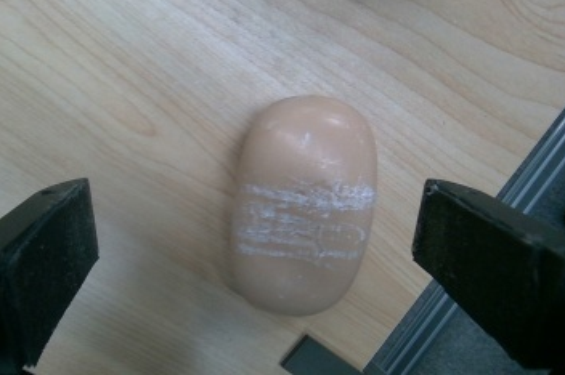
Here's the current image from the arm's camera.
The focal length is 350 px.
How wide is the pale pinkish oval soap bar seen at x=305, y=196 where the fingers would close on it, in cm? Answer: 5.4 centimeters
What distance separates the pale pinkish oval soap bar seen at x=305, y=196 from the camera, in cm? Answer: 13.4 centimeters
